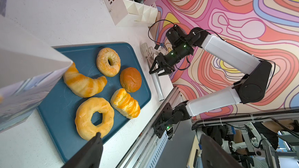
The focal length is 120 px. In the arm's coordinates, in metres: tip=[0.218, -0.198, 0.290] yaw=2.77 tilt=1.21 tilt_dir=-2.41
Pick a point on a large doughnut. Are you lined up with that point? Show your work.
Large doughnut: at (94, 116)
Spot straight below the gripper: (50, 147)
Gap right in the image ≈ 0.076 m
Gap up in the image ≈ 0.072 m
Image right, in the arm's axes = (cos(yaw), sin(yaw)) = (cos(2.77), sin(2.77)) = (-0.932, 0.363)
Image up, in the arm's axes = (-sin(yaw), cos(yaw)) = (-0.363, -0.932)
Move = gap right × image right + gap up × image up = 0.076 × (-0.932, 0.363) + 0.072 × (-0.363, -0.932) = (-0.097, -0.040) m
Goal = tip + move = (0.218, -0.198) + (-0.097, -0.040) = (0.121, -0.238) m
Length of the move = √((-0.097)² + (-0.040)²) = 0.105 m
Lined up (within 0.02 m)? 0.105 ≥ 0.02, so no
